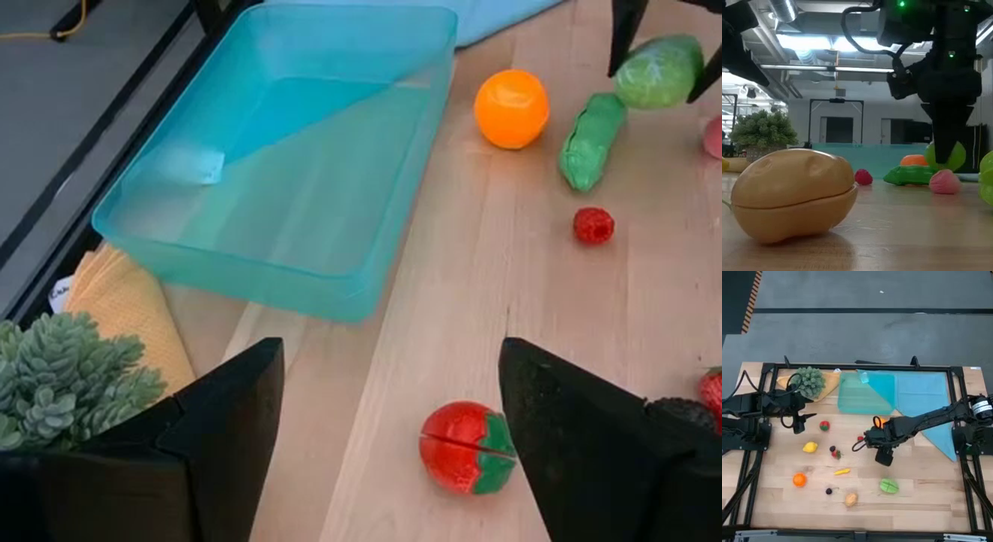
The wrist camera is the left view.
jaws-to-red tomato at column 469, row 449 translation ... Right 44 mm; down 97 mm; forward 88 mm.
